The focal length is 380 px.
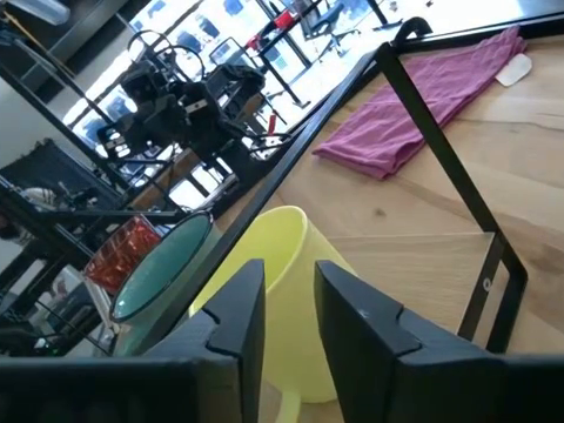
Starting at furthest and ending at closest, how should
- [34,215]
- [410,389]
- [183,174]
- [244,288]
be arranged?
[183,174] → [34,215] → [244,288] → [410,389]

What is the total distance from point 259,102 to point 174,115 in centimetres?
34.2

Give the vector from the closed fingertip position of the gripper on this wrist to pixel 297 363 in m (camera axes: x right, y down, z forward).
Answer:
(0.004, 0.066, 0.104)

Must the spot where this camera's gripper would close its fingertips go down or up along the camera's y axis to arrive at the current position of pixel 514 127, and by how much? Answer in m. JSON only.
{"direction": "up", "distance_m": 0.098}

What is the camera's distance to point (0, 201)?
65.2 cm

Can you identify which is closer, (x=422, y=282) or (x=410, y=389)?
(x=410, y=389)

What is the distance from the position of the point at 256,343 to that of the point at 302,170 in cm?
56.0

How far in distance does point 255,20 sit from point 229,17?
267mm

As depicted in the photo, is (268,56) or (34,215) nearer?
(34,215)

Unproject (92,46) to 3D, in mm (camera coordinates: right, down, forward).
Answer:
(-1971, -1714, 3834)

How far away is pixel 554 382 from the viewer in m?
0.036

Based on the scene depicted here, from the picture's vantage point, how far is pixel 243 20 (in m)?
3.867

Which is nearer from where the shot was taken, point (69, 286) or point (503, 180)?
point (503, 180)

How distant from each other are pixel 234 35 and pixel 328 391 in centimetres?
418.0

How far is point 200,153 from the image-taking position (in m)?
0.722

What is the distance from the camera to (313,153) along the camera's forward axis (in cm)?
64.2

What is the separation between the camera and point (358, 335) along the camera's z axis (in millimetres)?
72

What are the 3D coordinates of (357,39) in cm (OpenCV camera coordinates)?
(70.1, -160.2, 357.4)

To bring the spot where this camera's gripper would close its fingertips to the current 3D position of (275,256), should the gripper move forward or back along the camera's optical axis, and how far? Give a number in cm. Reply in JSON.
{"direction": "forward", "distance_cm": 13.5}

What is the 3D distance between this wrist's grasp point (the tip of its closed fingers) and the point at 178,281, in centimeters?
17.3

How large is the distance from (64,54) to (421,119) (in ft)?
14.337

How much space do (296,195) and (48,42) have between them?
161.67 inches

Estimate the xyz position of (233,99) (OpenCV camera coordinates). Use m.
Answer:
(-0.104, -0.237, 0.802)

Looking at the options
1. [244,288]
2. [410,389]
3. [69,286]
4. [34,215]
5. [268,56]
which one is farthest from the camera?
[268,56]

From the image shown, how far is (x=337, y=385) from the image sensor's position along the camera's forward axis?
0.286ft

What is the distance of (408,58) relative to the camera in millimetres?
674

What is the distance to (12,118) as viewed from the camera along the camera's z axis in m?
3.442
